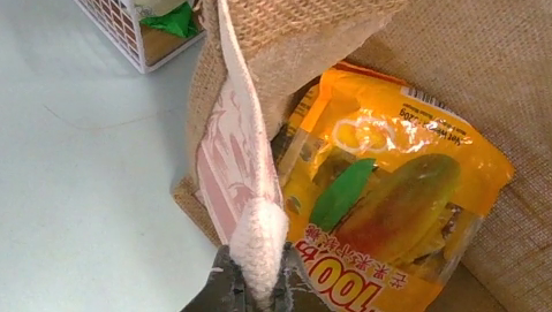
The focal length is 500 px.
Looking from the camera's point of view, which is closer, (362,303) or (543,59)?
(543,59)

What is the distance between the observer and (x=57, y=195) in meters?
0.347

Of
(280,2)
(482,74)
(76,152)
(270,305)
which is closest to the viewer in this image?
(270,305)

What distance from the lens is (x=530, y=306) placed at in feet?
1.118

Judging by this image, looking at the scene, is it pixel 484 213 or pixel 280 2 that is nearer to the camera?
pixel 280 2

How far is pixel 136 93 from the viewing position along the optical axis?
0.381 meters

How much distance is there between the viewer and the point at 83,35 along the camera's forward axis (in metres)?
0.392

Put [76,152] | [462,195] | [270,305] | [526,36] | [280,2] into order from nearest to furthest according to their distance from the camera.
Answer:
[270,305] < [280,2] < [526,36] < [462,195] < [76,152]

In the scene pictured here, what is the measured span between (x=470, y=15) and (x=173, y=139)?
221 mm

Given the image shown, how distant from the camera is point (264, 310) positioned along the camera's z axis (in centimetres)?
10.1

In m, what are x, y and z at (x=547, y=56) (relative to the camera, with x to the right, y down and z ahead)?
(0.131, -0.047, 0.243)

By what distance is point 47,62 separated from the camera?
380 millimetres

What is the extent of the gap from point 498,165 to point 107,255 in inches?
10.24

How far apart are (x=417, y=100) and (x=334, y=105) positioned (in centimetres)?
4.8

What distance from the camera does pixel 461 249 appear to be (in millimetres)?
307

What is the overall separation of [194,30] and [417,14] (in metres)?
0.194

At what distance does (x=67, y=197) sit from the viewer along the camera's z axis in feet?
1.140

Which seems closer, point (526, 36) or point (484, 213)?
point (526, 36)

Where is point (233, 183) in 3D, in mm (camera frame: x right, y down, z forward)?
(-11, 7, 125)

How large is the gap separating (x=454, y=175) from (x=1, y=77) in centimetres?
32.7

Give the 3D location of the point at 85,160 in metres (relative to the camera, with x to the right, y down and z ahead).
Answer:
(-0.138, 0.004, 0.358)

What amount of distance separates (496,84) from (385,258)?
4.59 inches

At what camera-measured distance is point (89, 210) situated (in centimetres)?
34.7
